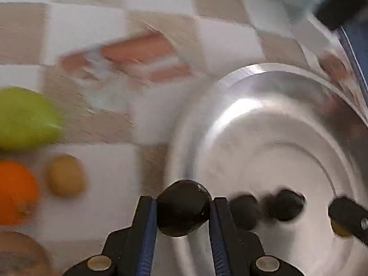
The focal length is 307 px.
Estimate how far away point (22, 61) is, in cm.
20.2
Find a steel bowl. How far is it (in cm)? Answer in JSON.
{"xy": [278, 98], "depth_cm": 26.2}
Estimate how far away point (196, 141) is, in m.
0.207
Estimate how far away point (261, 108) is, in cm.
25.6
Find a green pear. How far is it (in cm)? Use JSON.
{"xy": [20, 118], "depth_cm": 15.7}
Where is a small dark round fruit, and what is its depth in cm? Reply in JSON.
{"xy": [182, 206], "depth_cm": 12.1}
